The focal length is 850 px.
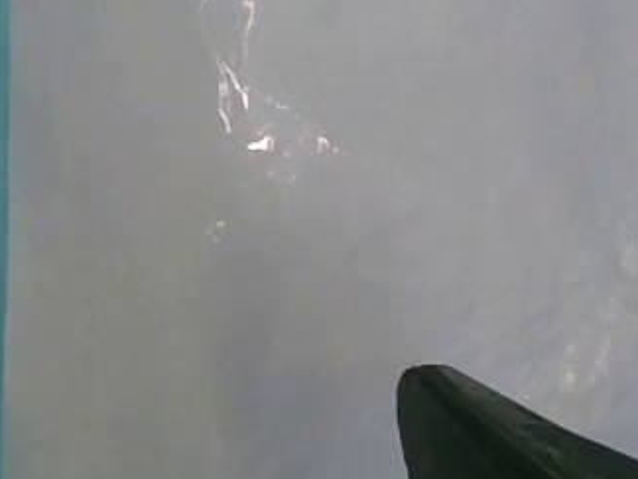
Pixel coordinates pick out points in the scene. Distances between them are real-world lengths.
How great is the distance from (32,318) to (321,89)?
0.375 ft

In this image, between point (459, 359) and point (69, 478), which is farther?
point (459, 359)

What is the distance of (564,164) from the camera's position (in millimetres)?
317

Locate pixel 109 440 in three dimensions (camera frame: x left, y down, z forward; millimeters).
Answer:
(56, 53, 217)

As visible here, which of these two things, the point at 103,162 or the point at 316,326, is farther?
the point at 316,326

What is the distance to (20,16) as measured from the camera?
8.59 inches

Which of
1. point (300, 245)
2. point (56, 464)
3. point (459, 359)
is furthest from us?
point (459, 359)

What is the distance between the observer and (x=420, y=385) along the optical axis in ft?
0.471

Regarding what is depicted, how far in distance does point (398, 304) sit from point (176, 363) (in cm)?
7.8

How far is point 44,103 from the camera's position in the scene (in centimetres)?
21.9

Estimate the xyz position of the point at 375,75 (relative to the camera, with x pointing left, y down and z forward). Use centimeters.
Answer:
(-1.6, -5.2, 27.8)

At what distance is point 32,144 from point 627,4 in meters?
0.238

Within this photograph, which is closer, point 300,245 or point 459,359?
point 300,245

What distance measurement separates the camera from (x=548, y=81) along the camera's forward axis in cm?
31.9

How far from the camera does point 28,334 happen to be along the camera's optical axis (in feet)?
0.687

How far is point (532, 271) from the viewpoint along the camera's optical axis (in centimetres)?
30.5

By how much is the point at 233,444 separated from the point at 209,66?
0.358 ft

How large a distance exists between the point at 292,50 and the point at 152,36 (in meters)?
0.046

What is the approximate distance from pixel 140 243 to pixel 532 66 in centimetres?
16.2

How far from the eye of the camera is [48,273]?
8.44 inches

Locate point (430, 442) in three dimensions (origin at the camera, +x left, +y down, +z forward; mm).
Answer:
(-17, 32, 136)

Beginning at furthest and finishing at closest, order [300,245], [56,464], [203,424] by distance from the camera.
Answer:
1. [300,245]
2. [203,424]
3. [56,464]

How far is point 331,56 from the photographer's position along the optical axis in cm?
27.1
